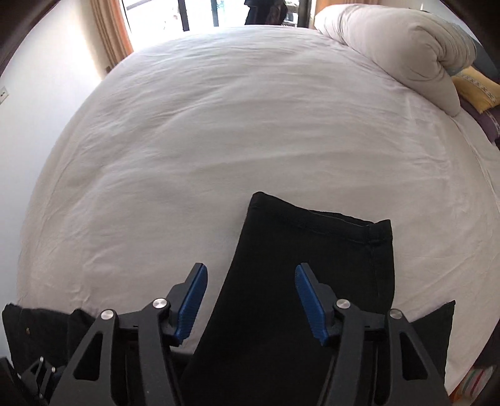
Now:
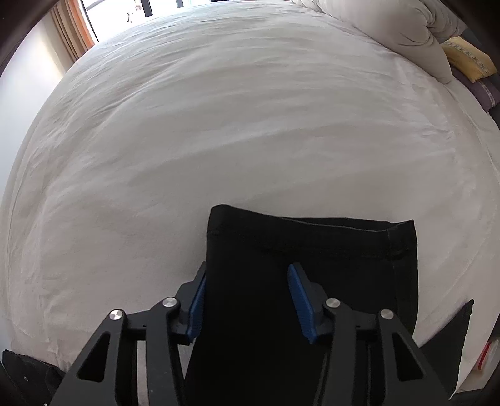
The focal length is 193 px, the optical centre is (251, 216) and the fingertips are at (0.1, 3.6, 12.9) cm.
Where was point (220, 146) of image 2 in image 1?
[258, 159]
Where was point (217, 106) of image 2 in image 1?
[256, 130]
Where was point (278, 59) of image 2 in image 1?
[302, 96]
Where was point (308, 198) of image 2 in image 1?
[314, 199]
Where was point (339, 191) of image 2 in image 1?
[336, 197]
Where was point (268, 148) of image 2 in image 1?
[290, 164]
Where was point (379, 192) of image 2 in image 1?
[368, 202]
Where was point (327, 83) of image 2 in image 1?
[339, 119]
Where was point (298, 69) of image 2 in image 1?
[317, 106]
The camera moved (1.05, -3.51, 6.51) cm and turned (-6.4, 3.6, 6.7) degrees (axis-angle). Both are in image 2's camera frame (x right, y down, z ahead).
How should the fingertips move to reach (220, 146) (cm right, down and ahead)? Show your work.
Match in image 1: (258, 159)
Lens distortion: too large to triangulate
Estimated depth ≈ 14.7 cm
Right of the camera ≈ -2.5 cm
Down from the camera ≈ -5.7 cm
From the fingertips = (right, down, depth) - fingertips = (-2.5, -5.7, 14.7) - (0.1, 3.6, 12.9) = (-2.6, -9.3, 1.8) cm
Between the fingers? no
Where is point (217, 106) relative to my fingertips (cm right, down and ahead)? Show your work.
Match in image 1: (256, 130)
Lens distortion: too large to triangulate
Estimated depth ≈ 16.2 cm
Right of the camera ≈ -3.3 cm
Down from the camera ≈ -10.7 cm
From the fingertips = (right, down, depth) - fingertips = (-3.3, -10.7, 16.2) - (0.1, 3.6, 12.9) = (-3.4, -14.3, 3.3) cm
Between the fingers? no
